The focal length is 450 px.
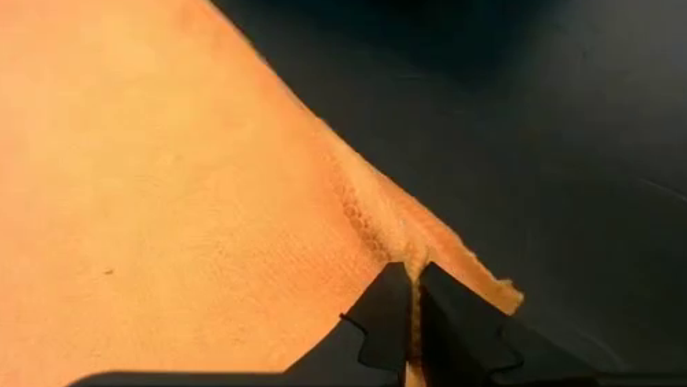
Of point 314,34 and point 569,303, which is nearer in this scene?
point 569,303

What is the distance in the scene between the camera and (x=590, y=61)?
0.567 feet

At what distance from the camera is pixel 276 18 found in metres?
0.245

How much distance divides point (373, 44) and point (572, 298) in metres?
0.144

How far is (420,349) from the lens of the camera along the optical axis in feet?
0.316

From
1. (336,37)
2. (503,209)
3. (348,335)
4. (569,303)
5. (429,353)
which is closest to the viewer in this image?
(348,335)

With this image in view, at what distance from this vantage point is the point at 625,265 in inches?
4.73

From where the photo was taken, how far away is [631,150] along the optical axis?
0.142m

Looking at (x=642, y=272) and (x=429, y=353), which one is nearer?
(x=429, y=353)

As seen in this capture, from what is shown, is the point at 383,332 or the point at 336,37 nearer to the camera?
the point at 383,332

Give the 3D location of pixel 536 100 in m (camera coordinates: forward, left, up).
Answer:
(0.166, -0.073, 0.035)

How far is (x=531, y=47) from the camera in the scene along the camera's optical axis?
0.185 meters

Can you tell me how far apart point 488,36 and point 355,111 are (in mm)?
71

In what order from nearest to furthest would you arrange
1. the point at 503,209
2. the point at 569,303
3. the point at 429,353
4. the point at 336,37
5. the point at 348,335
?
the point at 348,335 < the point at 429,353 < the point at 569,303 < the point at 503,209 < the point at 336,37

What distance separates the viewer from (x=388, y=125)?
0.175m

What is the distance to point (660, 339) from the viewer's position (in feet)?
0.352

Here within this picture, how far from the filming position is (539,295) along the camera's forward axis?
12.1 cm

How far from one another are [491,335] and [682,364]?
73 mm

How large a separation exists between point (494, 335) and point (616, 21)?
17.7 cm

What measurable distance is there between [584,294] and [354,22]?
16.8 centimetres

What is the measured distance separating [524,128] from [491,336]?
0.366 feet

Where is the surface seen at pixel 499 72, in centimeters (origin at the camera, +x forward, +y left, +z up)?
(18.1, -6.4, 5.0)

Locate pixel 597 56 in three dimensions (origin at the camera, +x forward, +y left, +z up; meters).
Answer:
(0.173, -0.101, 0.054)
